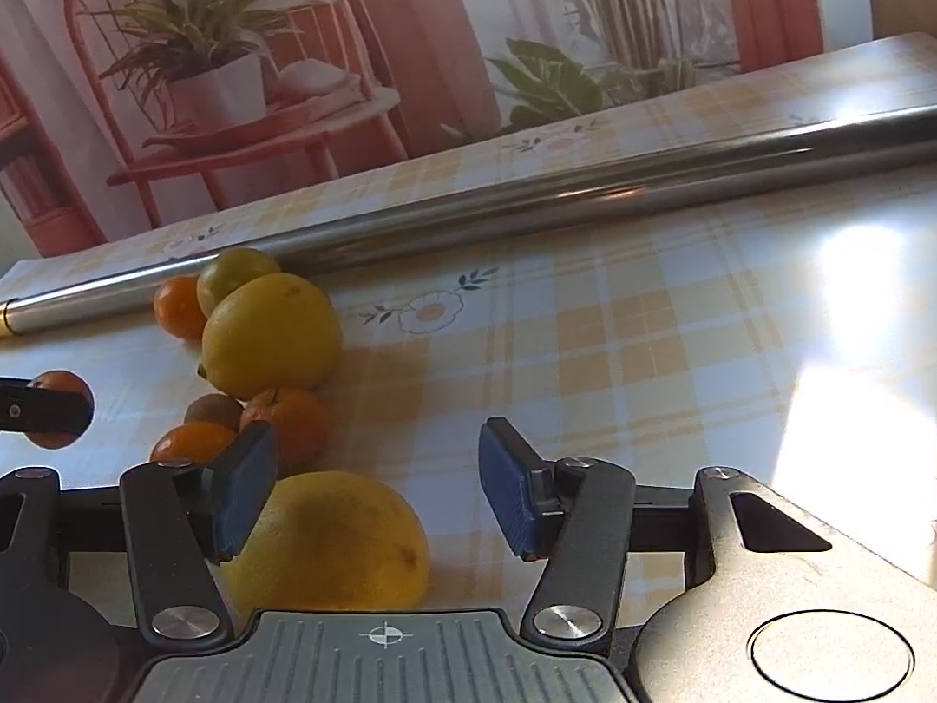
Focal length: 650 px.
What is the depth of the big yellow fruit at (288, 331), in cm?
28.3
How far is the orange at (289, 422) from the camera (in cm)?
25.5
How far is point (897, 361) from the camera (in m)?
0.17
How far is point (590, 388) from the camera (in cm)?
22.8
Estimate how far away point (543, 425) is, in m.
0.22
